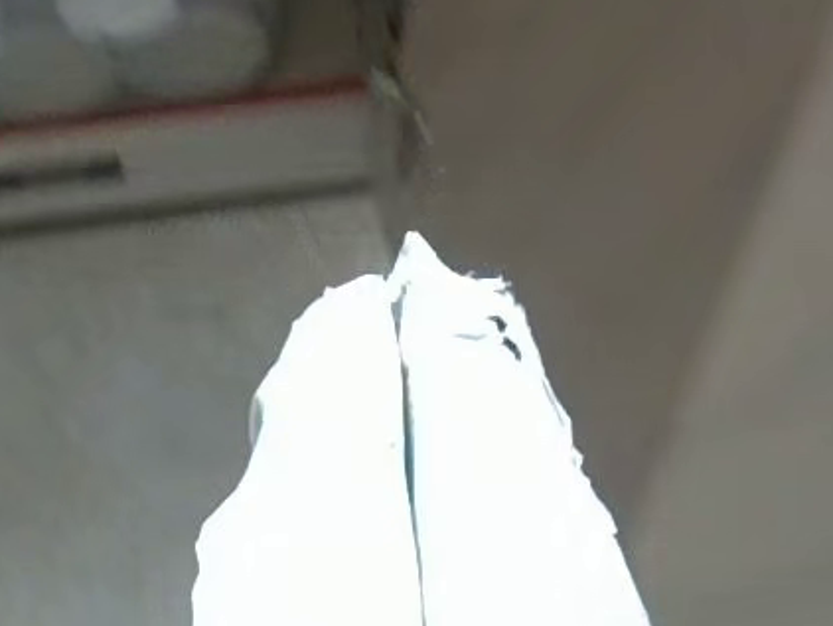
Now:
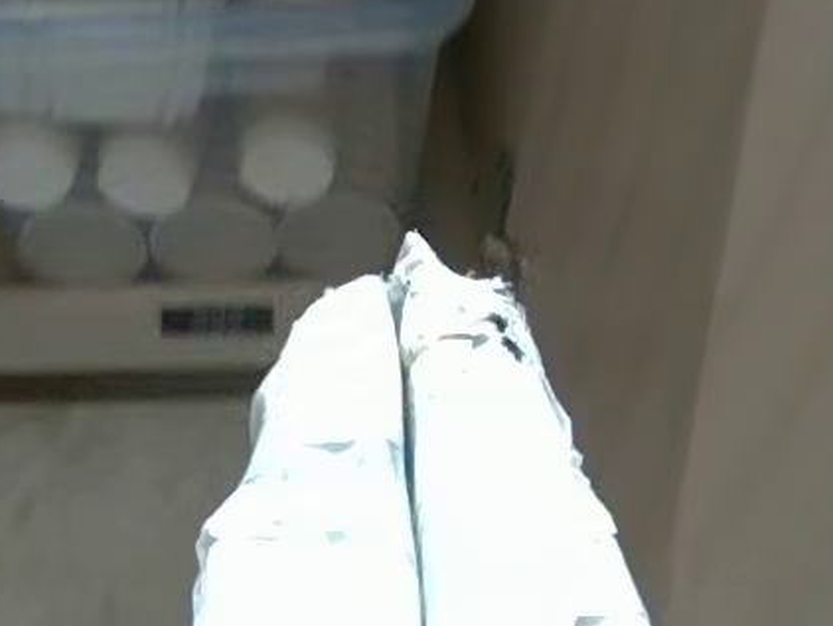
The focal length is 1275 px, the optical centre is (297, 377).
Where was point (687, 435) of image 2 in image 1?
[643, 499]
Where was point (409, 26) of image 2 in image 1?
out of view
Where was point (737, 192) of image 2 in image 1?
[732, 309]
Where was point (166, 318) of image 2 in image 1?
out of view
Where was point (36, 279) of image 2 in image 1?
out of view
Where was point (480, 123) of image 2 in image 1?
out of view
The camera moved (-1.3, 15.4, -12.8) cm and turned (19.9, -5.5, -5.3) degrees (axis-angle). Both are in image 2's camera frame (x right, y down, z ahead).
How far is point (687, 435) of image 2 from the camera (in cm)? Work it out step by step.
In image 1: (643, 499)
Lens distortion: small
Corrected for the turn = (643, 499) rotated by (-19.9, 5.5, 5.3) degrees = (788, 1038)
Shift in y = 1038 - 435 = 603 px
Pixels from centre = 1038 - 377 = 661 px
Depth = (focal length * move down - pixels from centre * move ahead) / shift = (1275 * 15.4 - 661 * (-12.8)) / 603 = (19635 - (-8460.8)) / 603 = 28095.8 / 603 = 46.6 cm
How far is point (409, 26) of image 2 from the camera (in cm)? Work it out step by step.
In image 1: out of view, so can't triangulate
Depth by eye: about 63.9 cm
